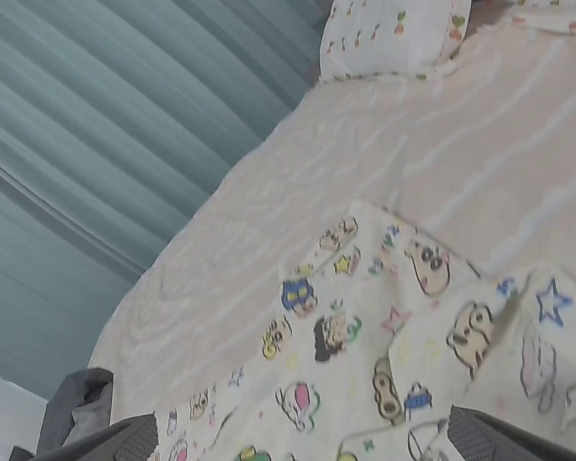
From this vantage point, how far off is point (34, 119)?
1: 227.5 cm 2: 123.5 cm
2

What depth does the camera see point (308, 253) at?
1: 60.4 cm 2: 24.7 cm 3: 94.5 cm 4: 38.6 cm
4

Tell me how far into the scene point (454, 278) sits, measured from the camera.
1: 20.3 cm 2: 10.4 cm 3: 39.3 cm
1

